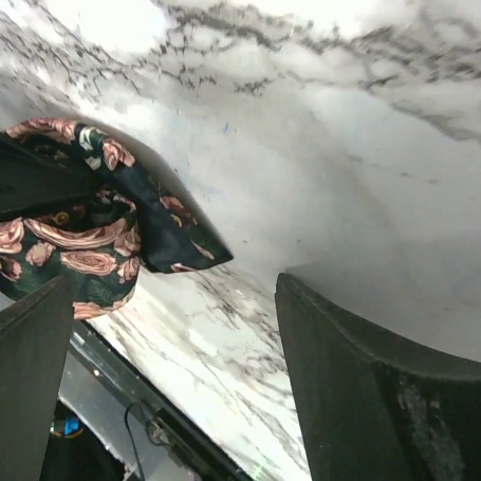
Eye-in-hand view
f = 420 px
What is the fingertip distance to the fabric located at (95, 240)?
Something like 1.6 inches.

